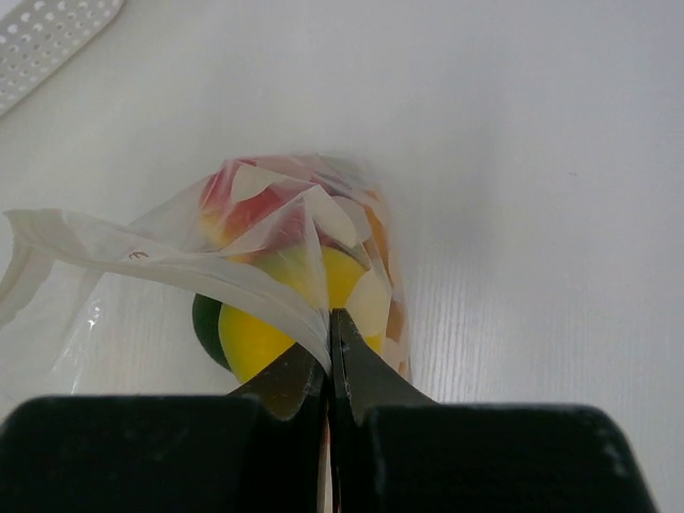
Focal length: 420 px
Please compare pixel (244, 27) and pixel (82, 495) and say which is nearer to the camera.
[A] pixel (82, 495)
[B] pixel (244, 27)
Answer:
A
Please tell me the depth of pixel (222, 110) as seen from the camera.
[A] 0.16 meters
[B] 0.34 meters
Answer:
B
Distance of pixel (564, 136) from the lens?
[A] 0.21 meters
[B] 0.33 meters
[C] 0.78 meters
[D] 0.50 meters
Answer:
B
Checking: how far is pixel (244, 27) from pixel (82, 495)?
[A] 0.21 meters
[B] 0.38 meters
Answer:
B
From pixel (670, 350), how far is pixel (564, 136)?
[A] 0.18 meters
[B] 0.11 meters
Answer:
A
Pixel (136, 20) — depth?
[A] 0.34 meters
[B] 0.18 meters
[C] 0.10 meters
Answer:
A
